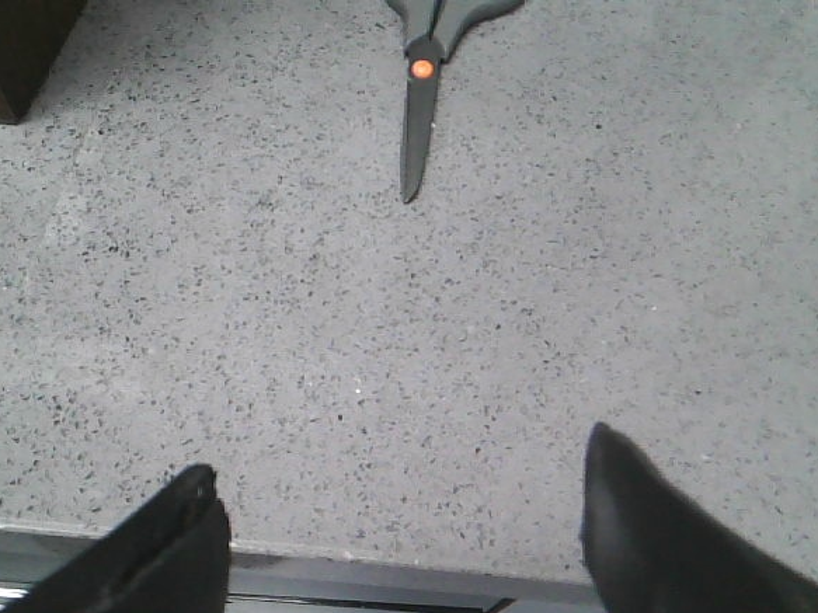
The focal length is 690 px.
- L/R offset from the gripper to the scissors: right: 17 millimetres
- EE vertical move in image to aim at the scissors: up
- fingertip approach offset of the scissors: 294 millimetres
